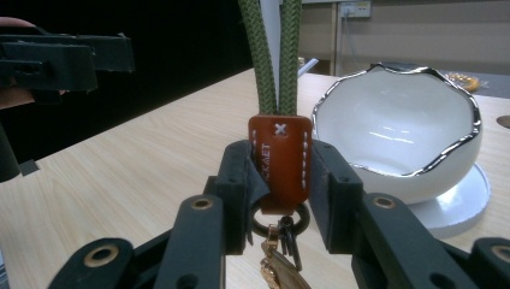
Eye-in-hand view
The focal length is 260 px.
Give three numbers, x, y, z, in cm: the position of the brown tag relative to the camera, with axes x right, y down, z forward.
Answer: (0.8, -0.3, 7.8)
